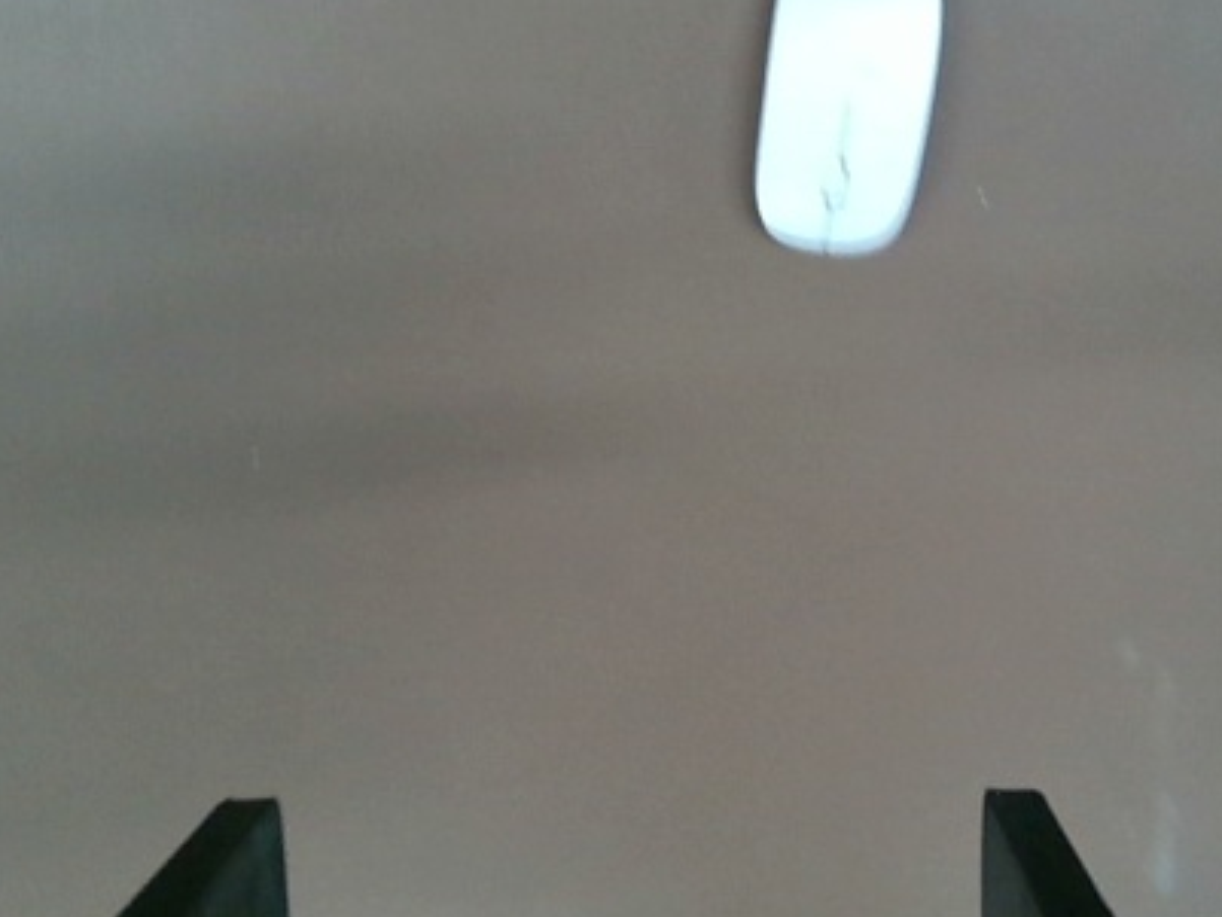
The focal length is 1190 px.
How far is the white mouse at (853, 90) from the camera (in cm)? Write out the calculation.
Real size ≈ 6.0 cm
Edge pixels: (765, 78), (931, 101)
Size in the image = √((931 - 765)² + (101 - 78)²) = 168 px
Distance = focal length · real size / size in the image = 1190 · 6.0 / 168 = 42.5 cm
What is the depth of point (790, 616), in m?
0.502
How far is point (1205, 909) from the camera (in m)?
0.556
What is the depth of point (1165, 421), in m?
0.475
